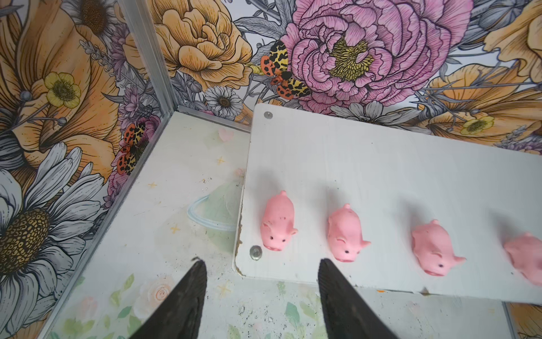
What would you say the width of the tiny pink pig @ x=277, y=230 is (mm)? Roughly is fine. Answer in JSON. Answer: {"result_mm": 31}
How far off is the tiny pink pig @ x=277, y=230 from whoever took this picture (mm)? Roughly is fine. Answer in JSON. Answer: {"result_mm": 168}
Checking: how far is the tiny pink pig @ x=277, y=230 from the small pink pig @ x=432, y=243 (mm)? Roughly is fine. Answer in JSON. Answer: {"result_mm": 160}
